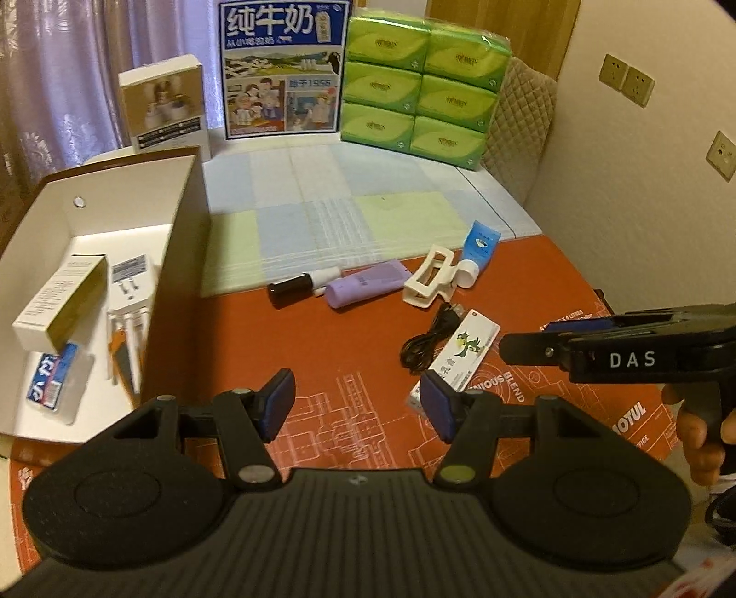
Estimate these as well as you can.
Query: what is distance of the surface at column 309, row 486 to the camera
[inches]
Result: roughly 2.3 in
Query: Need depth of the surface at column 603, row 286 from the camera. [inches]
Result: roughly 33.2 in
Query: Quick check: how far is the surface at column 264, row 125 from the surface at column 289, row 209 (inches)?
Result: roughly 9.8 in
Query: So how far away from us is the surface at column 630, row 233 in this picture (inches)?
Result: roughly 28.2 in
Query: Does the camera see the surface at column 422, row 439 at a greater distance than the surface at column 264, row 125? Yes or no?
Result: no
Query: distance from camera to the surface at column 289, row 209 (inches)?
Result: roughly 18.5 in
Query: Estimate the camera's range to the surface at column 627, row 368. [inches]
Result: roughly 4.0 in
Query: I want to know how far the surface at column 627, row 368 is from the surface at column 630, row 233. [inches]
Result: roughly 35.8 in
